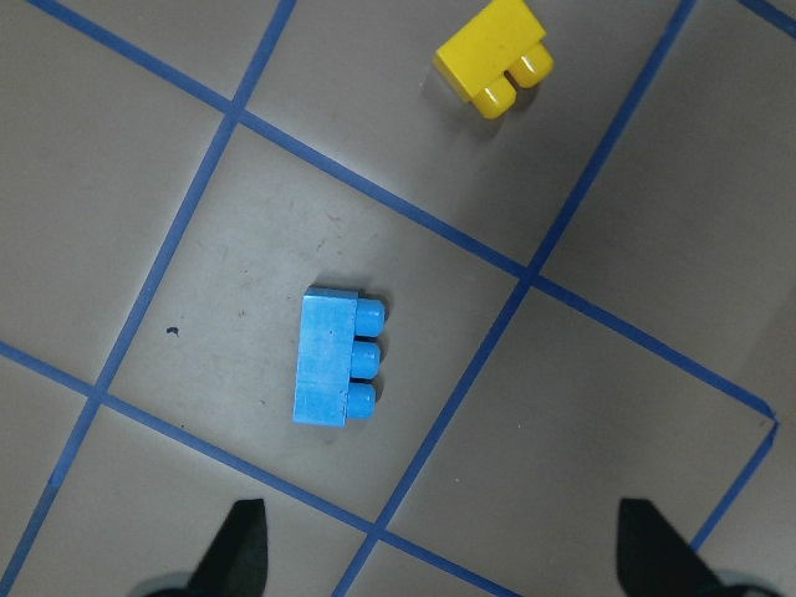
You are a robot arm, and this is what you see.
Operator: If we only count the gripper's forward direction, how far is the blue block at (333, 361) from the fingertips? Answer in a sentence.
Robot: Depth-wise, along the approach, the blue block at (333, 361) lies in front of the fingers by 0.247 m.
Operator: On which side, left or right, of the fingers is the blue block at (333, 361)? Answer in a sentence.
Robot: With respect to the fingers, the blue block at (333, 361) is located on the left.
